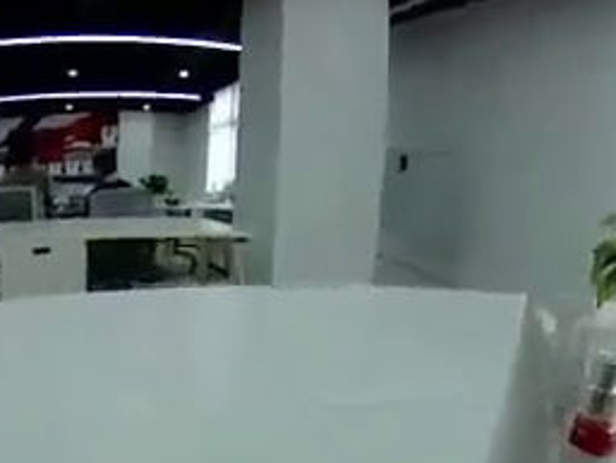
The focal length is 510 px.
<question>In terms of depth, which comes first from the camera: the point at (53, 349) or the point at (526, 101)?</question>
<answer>the point at (53, 349)</answer>
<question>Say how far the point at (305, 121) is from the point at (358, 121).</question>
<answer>about 1.1 feet</answer>
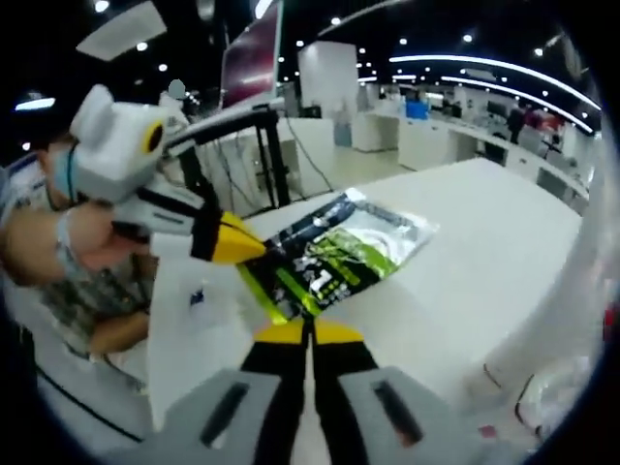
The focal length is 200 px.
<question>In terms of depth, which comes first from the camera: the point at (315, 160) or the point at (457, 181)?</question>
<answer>the point at (457, 181)</answer>
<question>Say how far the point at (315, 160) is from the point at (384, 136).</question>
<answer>about 6.3 feet</answer>
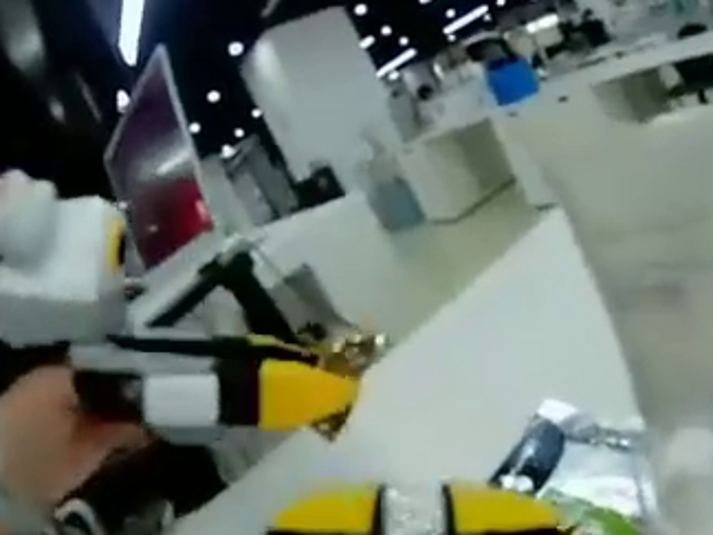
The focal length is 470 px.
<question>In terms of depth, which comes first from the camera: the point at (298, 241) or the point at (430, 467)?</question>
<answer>the point at (430, 467)</answer>
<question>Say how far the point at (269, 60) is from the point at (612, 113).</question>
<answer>about 9.8 feet</answer>
